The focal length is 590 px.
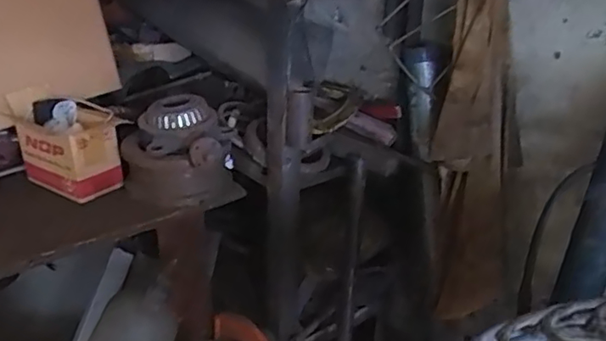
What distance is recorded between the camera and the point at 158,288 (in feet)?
3.827

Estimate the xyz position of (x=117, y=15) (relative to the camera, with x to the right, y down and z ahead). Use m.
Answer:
(-0.596, -0.497, 1.881)

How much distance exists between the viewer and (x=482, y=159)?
3.574 ft

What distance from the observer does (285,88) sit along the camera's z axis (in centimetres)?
111.6

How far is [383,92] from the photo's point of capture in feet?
4.944

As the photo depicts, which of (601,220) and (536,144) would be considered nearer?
(601,220)

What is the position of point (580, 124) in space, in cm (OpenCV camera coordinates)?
(54.1, -9.0, 114.4)

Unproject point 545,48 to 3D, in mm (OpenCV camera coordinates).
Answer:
(475, -239, 1147)

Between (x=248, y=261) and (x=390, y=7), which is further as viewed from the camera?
(x=248, y=261)

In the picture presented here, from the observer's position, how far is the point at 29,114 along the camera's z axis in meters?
1.223

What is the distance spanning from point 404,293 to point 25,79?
0.980 m

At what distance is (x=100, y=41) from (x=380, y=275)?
83.7 cm

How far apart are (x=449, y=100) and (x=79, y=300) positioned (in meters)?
1.125

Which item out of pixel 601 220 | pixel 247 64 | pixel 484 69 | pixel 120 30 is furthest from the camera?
pixel 120 30

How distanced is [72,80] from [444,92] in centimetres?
78.0

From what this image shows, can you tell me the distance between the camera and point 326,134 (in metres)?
1.333

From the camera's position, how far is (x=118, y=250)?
139.7 cm

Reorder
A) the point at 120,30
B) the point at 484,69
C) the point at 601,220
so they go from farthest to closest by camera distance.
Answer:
1. the point at 120,30
2. the point at 484,69
3. the point at 601,220

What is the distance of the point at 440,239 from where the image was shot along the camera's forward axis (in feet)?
4.295

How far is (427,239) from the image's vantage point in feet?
4.404

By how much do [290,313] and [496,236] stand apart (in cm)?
51.3

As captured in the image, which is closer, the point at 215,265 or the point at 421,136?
the point at 421,136

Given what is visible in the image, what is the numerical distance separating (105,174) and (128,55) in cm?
68.9
